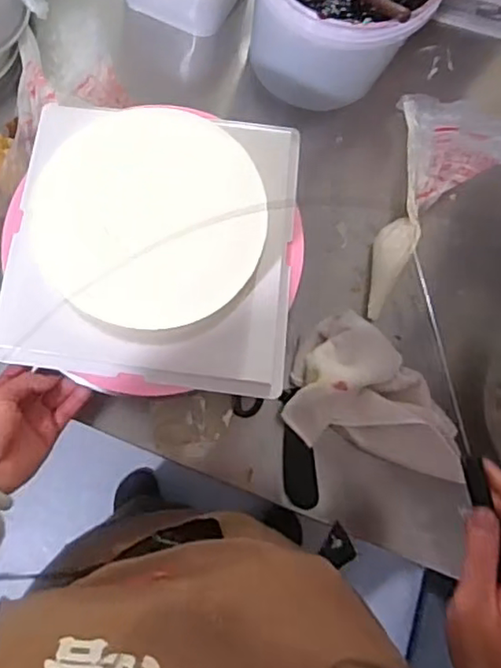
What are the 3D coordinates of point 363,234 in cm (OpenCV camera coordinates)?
(12.9, -12.3, 72.1)

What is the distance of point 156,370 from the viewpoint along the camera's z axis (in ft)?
1.813

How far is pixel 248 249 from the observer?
0.498 metres

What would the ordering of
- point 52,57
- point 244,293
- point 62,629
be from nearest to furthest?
point 62,629 < point 244,293 < point 52,57

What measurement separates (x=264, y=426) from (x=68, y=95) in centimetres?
46.9

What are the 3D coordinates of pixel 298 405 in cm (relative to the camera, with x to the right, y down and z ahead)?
(4.5, 6.5, 66.2)

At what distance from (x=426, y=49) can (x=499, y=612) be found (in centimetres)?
64.0

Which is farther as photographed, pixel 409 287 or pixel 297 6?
pixel 409 287

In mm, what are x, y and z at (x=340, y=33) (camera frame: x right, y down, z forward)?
(91, -305, 578)

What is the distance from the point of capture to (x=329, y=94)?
27.67 inches

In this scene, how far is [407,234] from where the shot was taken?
0.703 meters

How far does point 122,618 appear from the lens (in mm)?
331

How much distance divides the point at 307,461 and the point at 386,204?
301 mm

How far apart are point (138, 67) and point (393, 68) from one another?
353 mm

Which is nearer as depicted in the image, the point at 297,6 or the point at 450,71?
the point at 297,6

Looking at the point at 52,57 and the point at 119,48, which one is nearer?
the point at 52,57

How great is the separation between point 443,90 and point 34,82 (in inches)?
20.41

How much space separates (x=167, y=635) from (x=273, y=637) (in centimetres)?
6.0

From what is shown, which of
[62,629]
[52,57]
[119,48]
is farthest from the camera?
[119,48]

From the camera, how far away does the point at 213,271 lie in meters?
0.499

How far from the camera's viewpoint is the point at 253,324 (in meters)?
0.556

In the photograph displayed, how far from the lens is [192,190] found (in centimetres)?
49.5

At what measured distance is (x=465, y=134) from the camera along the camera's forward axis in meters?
0.705
